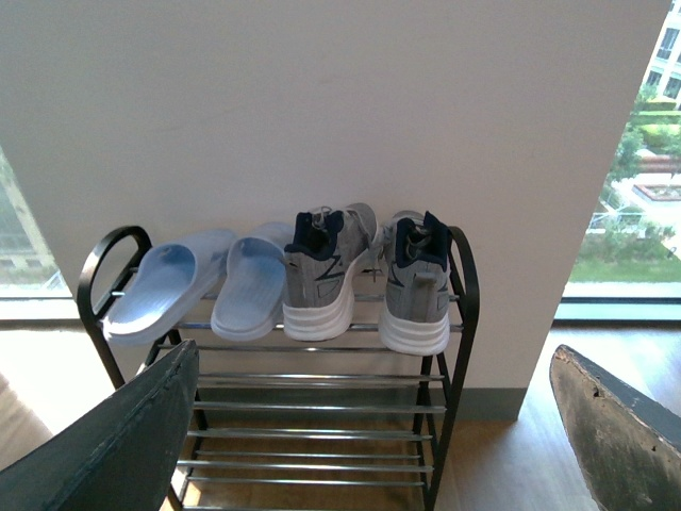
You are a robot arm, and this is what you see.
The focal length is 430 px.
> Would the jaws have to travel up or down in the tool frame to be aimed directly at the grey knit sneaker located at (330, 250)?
down
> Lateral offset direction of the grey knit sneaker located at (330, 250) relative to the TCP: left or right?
left
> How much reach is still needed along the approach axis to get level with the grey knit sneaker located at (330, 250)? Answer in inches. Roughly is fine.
12 inches
